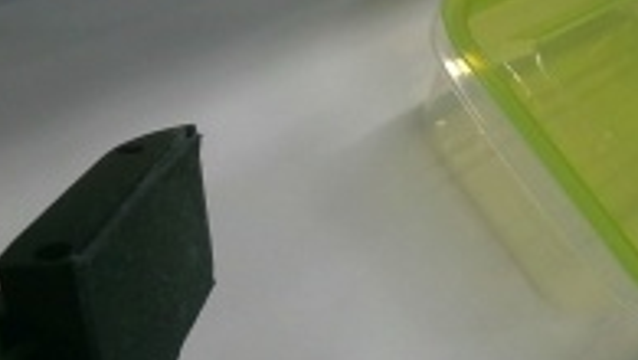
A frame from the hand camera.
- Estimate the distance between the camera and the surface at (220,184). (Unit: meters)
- It's about 0.194 meters away.
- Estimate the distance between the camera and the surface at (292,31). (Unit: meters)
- The surface at (292,31) sits about 0.226 meters away.
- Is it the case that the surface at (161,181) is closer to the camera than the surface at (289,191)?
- yes
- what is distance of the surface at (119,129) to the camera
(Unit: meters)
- Approximately 0.194 meters.
